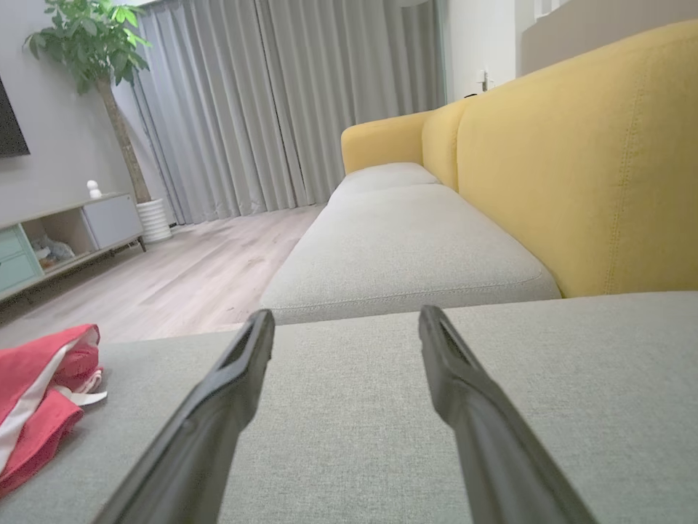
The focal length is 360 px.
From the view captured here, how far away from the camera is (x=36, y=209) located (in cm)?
240.8

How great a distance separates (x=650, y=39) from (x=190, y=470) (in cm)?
70.1

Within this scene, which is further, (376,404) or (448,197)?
(448,197)

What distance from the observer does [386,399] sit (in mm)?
302

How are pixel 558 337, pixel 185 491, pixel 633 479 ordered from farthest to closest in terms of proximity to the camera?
pixel 558 337, pixel 633 479, pixel 185 491

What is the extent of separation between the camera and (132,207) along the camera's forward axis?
2.843m

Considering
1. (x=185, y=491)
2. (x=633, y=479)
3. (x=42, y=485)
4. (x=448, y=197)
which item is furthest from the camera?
(x=448, y=197)

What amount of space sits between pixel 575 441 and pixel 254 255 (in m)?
2.193

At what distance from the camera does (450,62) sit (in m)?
2.963

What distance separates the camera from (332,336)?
1.416 feet

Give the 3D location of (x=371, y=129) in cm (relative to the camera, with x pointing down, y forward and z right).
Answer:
(-99.1, 279.0, 17.0)

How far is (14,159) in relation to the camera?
2308 mm

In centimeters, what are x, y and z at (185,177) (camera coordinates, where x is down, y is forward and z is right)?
(-87.9, 381.6, -171.9)

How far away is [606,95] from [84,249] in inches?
116.58

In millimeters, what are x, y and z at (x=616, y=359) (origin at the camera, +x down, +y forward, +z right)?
(87, 314, 238)

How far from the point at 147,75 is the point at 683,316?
4312 millimetres

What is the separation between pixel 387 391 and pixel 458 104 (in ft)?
5.482

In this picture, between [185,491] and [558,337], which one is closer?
[185,491]

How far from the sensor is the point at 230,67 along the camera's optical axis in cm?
346.7

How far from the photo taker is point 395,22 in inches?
129.21

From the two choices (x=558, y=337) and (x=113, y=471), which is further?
(x=558, y=337)

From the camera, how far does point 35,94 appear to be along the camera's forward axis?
2511 millimetres

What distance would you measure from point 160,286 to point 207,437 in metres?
2.195
